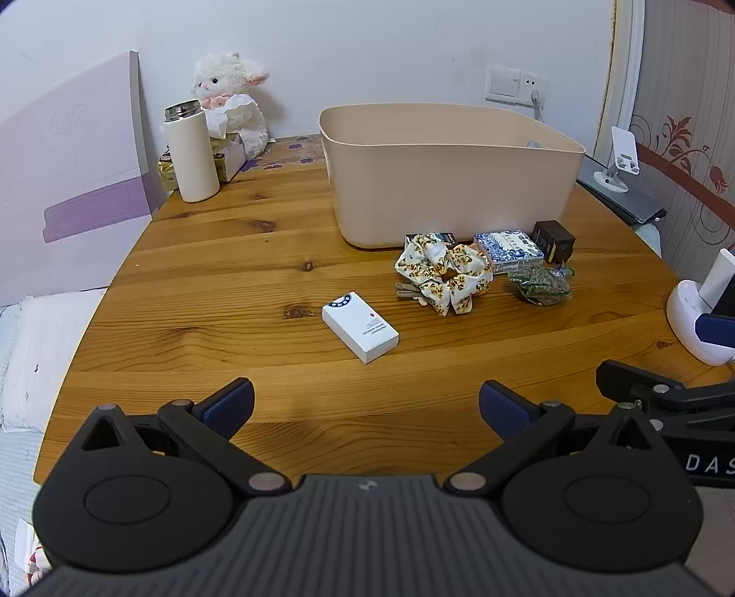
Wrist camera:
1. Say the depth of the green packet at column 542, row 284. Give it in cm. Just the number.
27.4
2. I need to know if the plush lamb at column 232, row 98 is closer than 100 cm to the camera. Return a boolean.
true
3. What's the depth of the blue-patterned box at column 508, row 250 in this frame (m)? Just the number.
0.319
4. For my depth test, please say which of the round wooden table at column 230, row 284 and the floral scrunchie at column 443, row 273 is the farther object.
round wooden table
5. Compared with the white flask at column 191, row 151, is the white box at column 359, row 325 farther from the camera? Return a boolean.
false
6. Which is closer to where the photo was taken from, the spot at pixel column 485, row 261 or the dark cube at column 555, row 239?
spot at pixel column 485, row 261
